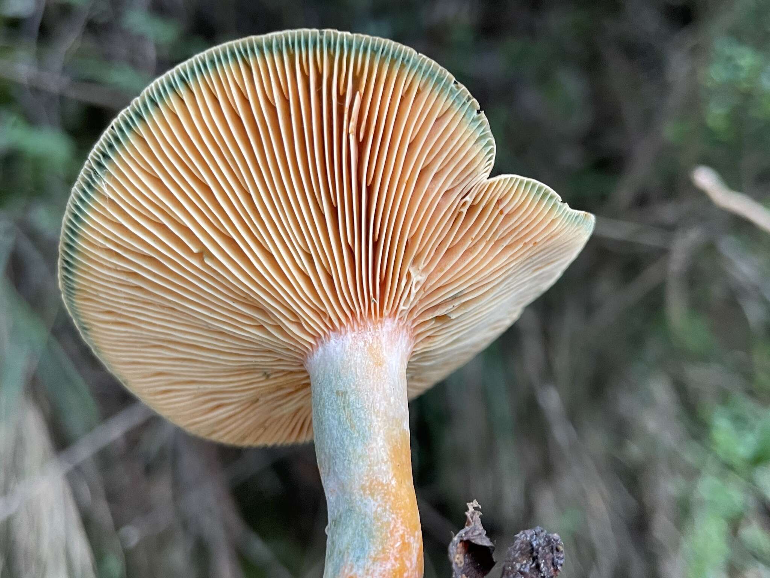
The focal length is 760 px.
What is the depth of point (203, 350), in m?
0.134
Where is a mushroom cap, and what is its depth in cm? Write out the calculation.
Position in the image: (298, 227)
Endpoints: (63, 277), (548, 188)
Size in the image = √((548 − 63)² + (277 − 188)²) = 493 px
True size ≈ 7.5 cm
Distance = focal length × true size ÷ size in the image = 760 × 7.5 ÷ 493 = 11.6 cm
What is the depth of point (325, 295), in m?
0.122
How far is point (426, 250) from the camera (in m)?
0.119
